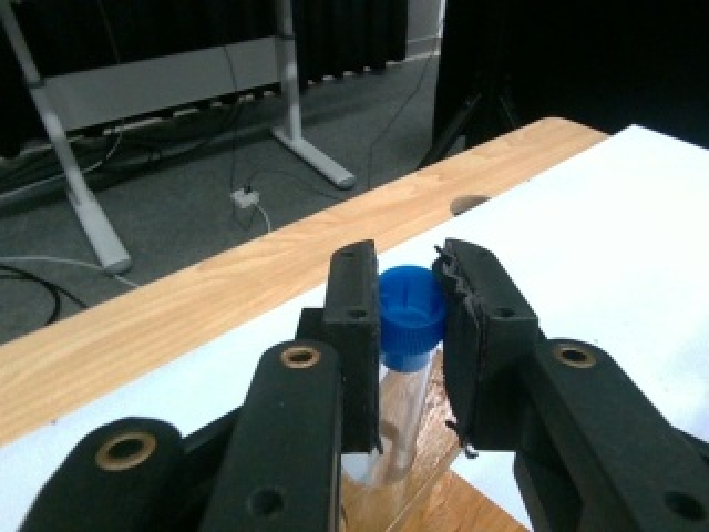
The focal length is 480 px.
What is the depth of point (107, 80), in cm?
136.5
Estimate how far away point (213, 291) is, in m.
0.350
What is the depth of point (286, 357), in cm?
7.0
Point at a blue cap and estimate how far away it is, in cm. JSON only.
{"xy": [410, 293], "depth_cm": 9.3}
